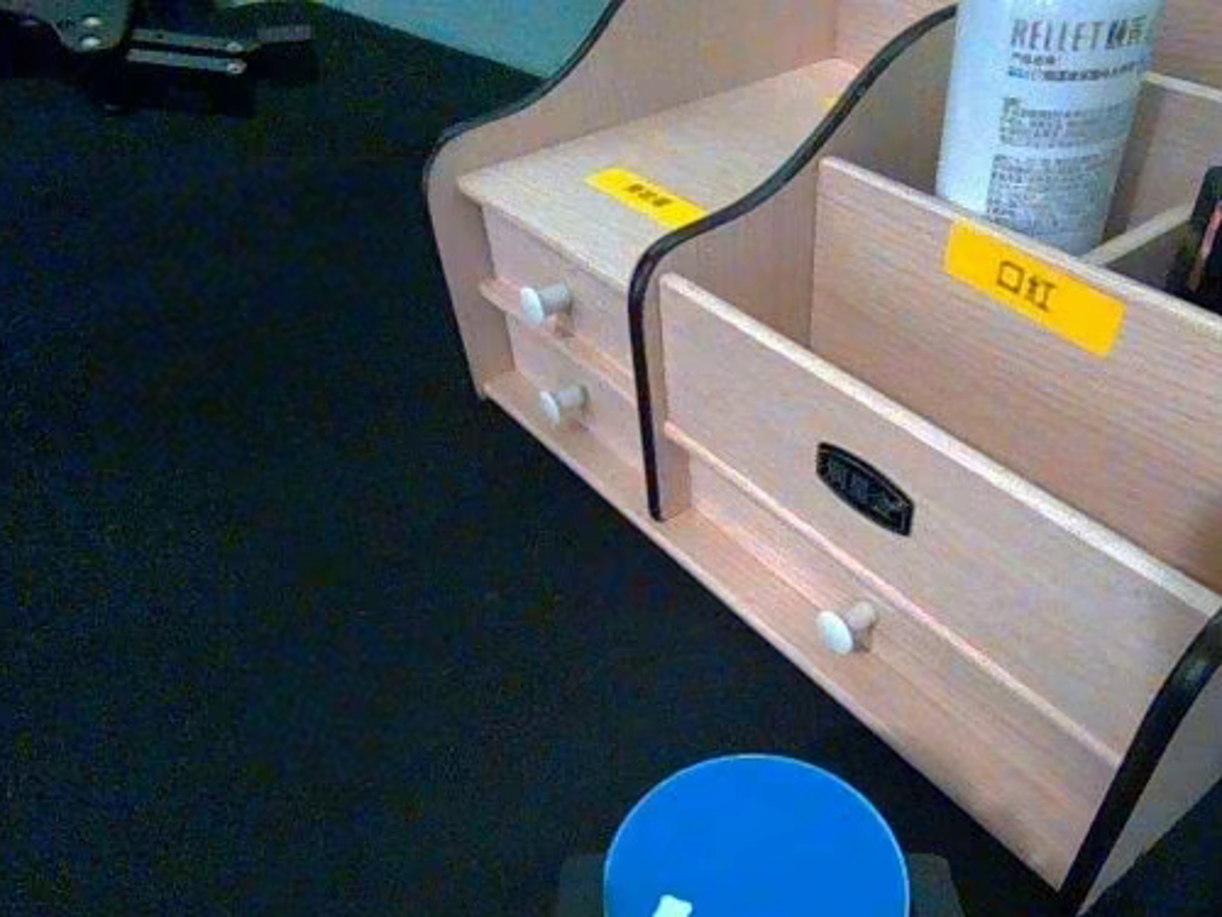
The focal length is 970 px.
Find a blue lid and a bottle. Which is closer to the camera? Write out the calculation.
Blue lid: pixel (756, 903), depth ≈ 14.4 cm
Bottle: pixel (1049, 72), depth ≈ 20.9 cm
Compare the depths: 14.4 < 20.9
Answer: blue lid
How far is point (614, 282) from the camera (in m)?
0.266
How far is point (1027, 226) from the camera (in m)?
0.234
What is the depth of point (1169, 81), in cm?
24.0
